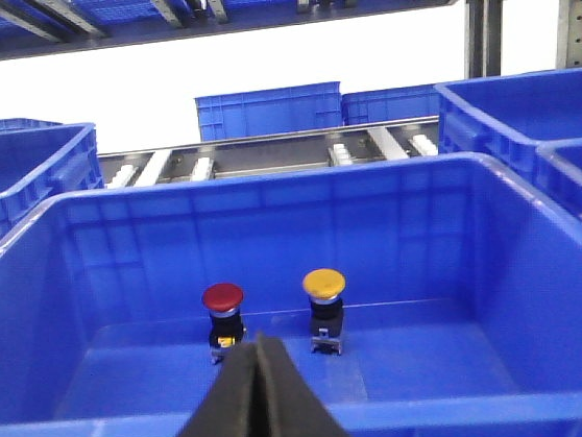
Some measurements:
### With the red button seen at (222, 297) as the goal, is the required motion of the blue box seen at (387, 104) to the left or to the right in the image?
left

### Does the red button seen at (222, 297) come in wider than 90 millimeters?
no

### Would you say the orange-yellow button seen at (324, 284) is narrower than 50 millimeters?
yes

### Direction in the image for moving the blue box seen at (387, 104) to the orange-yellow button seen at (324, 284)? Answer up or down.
down

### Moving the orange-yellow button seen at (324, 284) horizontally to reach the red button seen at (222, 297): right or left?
left

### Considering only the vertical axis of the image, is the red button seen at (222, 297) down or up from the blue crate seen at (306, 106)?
down

